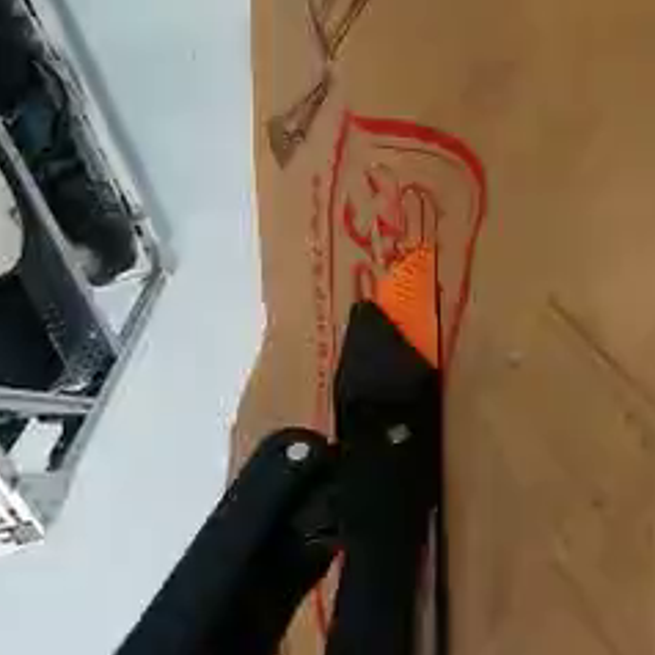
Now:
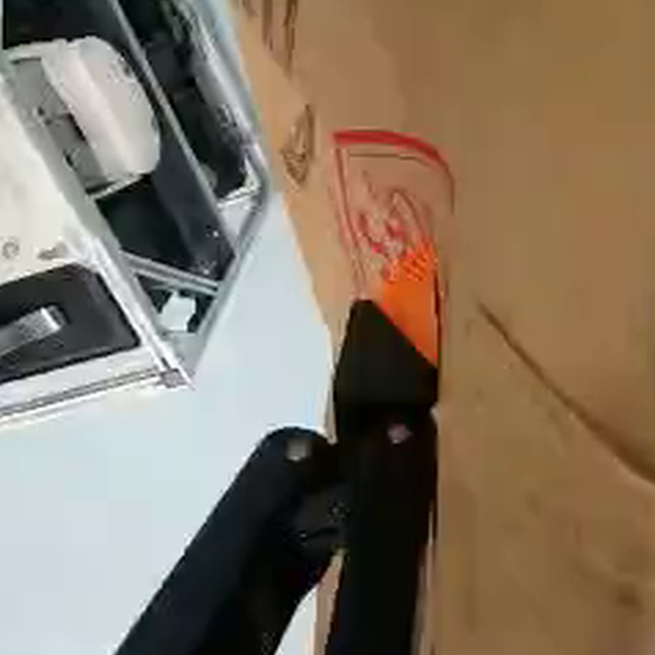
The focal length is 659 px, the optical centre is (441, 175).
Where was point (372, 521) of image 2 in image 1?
on the gripper
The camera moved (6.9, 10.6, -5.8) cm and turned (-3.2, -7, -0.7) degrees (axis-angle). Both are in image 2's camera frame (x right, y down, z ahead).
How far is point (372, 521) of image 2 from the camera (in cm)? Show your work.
Same point in image 1: it moves with the camera, so can't triangulate
Estimated depth ≈ 11.1 cm
